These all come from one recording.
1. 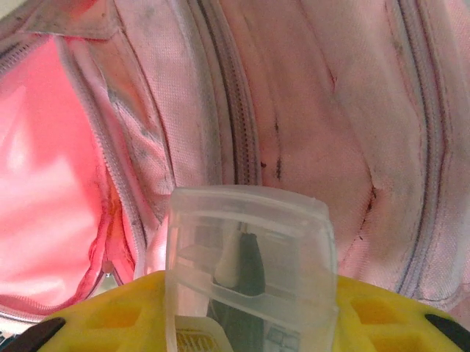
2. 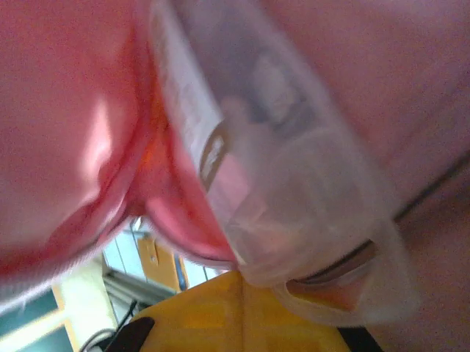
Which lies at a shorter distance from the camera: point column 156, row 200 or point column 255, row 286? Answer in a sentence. Between point column 255, row 286 and point column 156, row 200, the nearer to the camera turns out to be point column 255, row 286.
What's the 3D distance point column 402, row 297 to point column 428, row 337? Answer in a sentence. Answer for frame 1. The real-world distance between point column 402, row 297 and point column 428, row 337 is approximately 0.014m.
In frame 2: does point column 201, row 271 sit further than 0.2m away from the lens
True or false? true
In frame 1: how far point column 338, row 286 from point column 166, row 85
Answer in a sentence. A string stretched from point column 338, row 286 to point column 166, row 85 would measure 0.080m.
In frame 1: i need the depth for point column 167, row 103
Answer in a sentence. The distance from the camera to point column 167, row 103 is 0.097m.
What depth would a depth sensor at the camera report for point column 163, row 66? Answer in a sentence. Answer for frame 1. From the lens, point column 163, row 66 is about 0.096m away.
